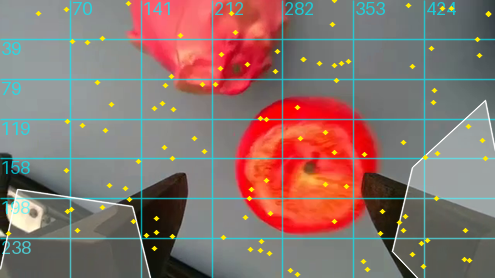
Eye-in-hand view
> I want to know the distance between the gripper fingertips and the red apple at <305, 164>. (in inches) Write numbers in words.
One inch.
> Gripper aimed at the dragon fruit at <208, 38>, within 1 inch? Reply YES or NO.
NO.
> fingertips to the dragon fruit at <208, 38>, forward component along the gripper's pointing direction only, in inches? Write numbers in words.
One inch.
